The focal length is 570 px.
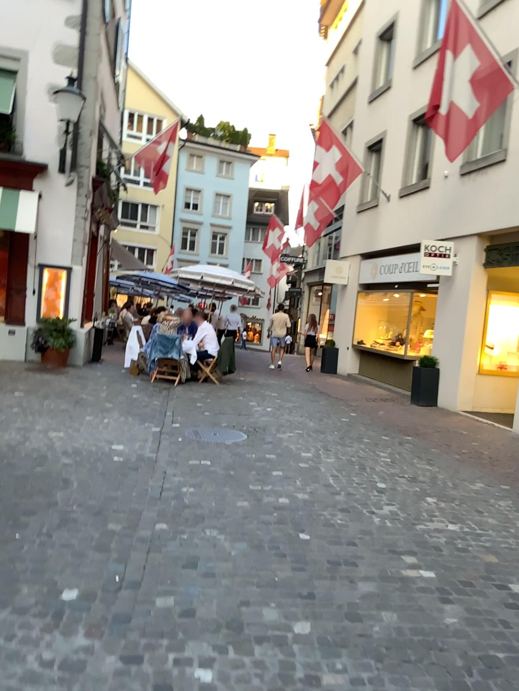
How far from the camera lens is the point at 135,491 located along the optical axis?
4285 millimetres

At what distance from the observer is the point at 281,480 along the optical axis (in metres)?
4.89

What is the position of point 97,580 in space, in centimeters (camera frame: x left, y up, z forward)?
(82, -123, 290)

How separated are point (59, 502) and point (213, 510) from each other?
3.46 feet

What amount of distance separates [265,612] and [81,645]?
2.79 ft

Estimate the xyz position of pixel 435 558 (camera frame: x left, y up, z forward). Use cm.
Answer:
(-108, -135, 350)

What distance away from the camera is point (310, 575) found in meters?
3.16

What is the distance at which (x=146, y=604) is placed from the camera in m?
2.72

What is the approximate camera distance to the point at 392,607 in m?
2.86

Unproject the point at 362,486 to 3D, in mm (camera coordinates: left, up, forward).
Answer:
(-892, -1273, 4922)

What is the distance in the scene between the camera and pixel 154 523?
3.73 m

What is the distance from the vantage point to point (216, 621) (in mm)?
2623

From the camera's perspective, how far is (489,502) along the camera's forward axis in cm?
476

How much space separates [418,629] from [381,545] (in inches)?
38.3

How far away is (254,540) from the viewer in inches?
142
